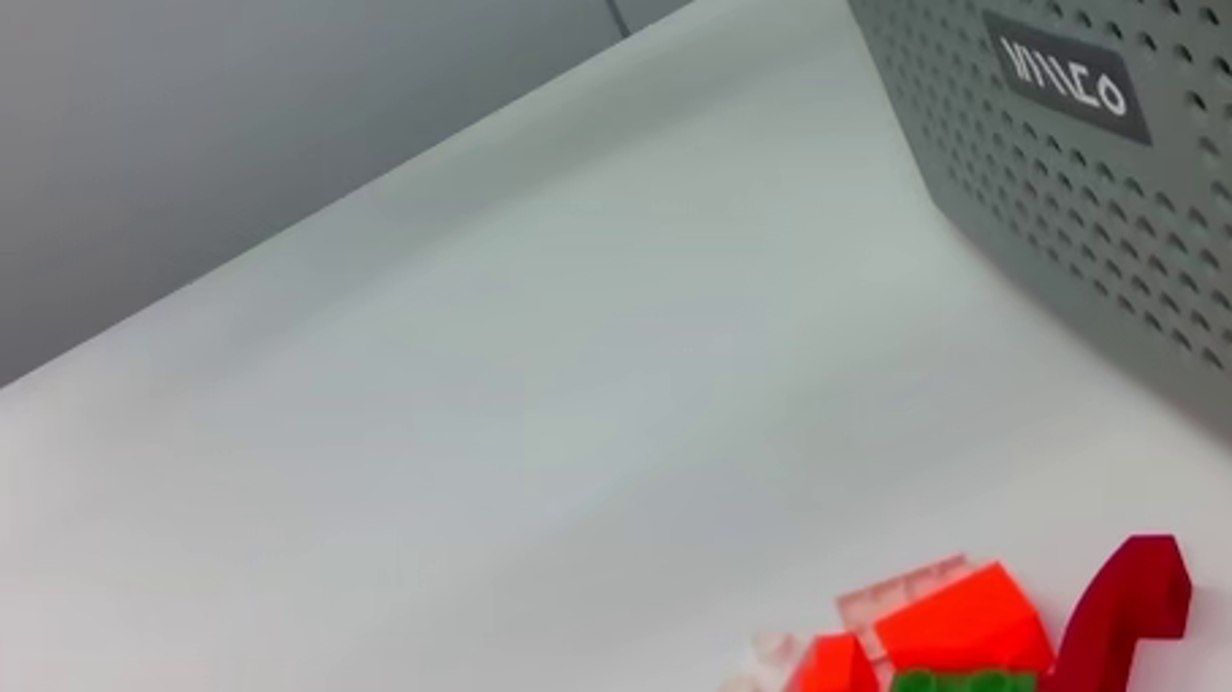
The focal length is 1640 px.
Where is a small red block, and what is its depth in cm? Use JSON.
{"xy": [839, 682], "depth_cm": 35.8}
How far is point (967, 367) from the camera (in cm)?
45.0
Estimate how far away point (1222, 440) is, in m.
0.39
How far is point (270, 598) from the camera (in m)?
0.50
